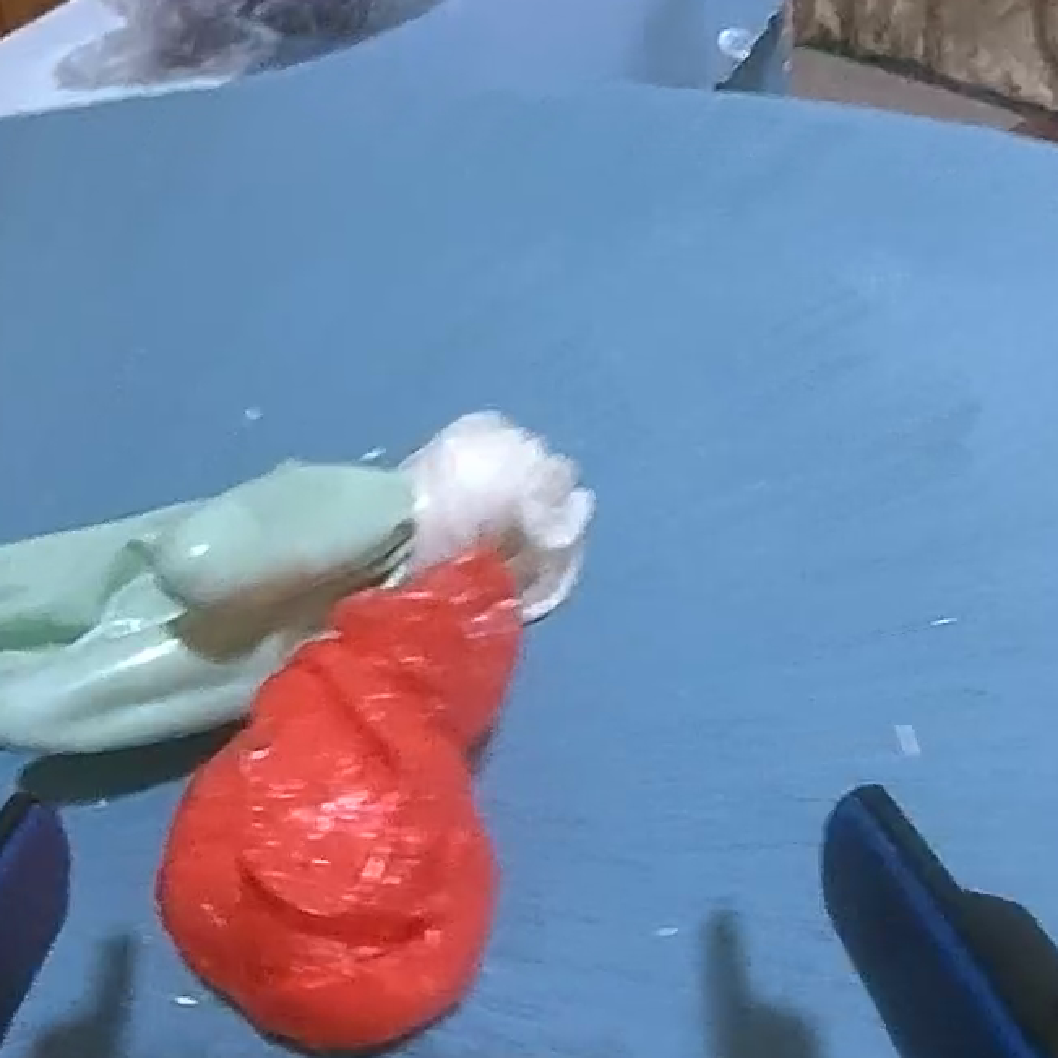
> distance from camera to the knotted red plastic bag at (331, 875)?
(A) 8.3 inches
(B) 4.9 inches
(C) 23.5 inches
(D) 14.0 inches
(B)
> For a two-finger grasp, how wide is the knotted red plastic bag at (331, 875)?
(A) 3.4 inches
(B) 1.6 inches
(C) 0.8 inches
(B)
